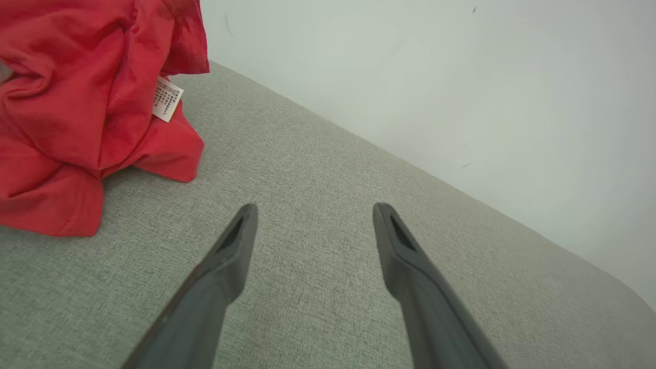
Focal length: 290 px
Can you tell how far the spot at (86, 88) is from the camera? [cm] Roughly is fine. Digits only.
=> 15
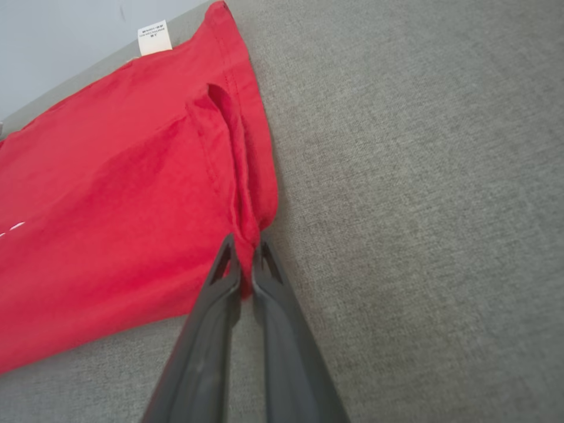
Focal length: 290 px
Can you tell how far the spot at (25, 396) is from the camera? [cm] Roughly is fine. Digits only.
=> 12
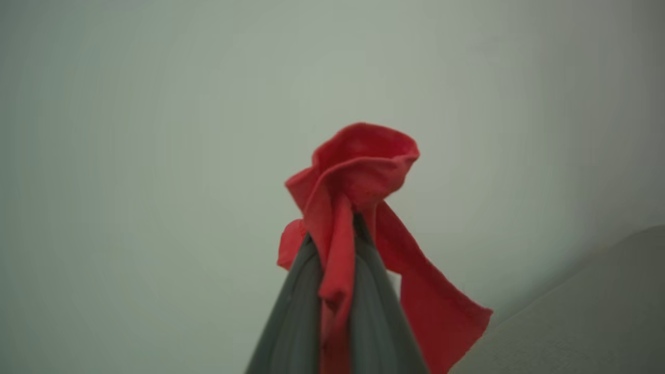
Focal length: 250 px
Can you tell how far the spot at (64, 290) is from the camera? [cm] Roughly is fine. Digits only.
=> 42
